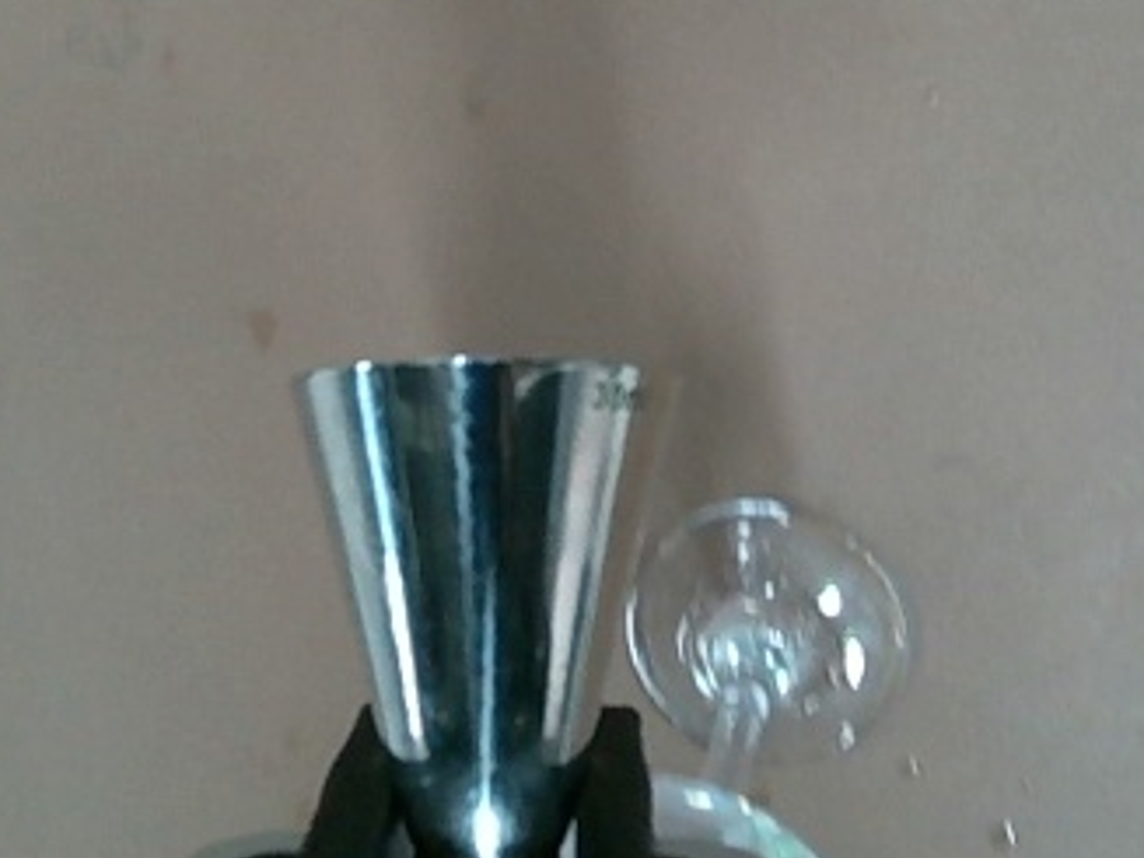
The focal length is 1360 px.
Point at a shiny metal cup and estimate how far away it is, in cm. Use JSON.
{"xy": [481, 478], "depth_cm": 12.5}
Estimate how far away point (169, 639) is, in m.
0.38
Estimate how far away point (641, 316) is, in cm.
32.3
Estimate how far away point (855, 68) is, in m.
0.30
